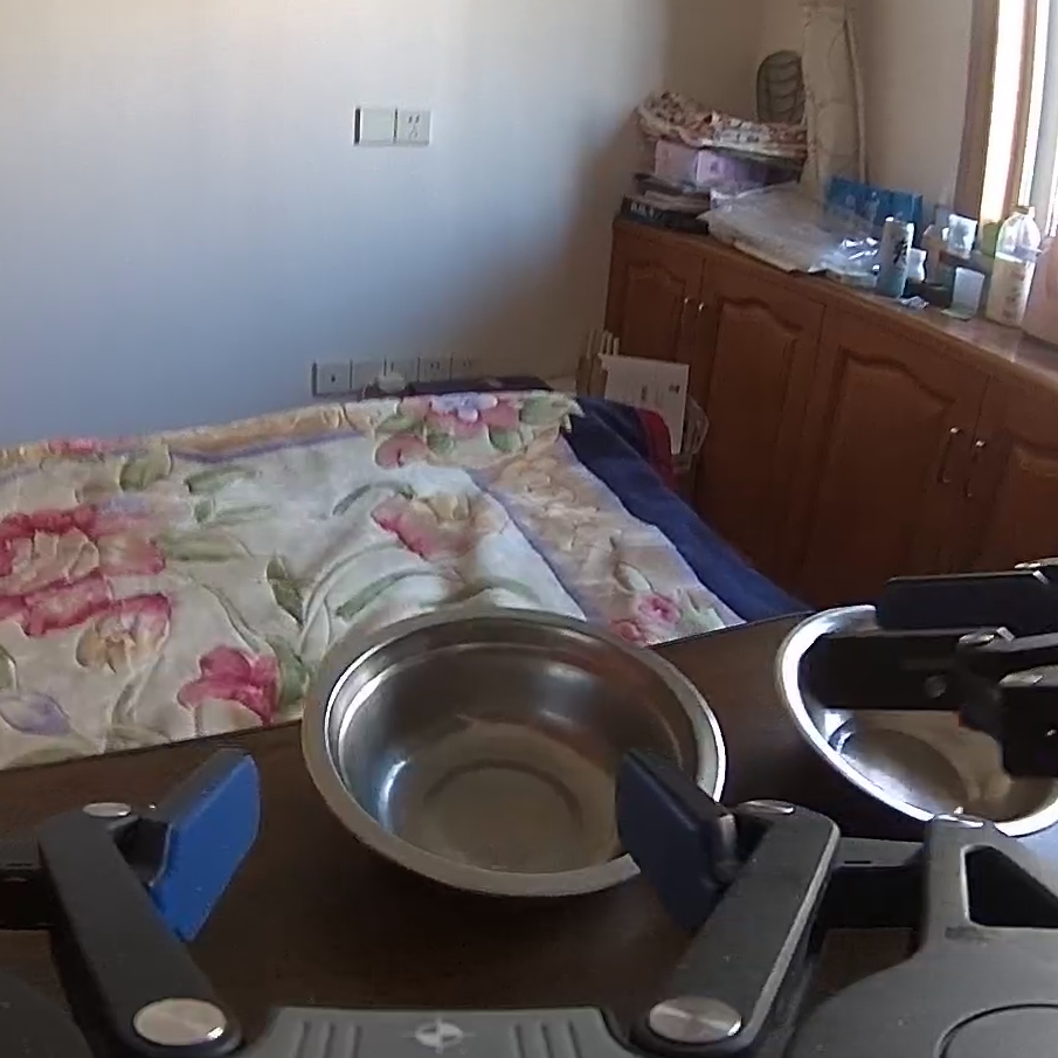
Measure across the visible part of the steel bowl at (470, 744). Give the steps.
Physical span ≈ 12.9 cm
Edges: (304, 753), (724, 753)
Apparent span = 724 − 304 = 420 px
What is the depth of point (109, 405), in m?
1.832
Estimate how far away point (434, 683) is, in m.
0.305
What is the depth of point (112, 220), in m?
1.642
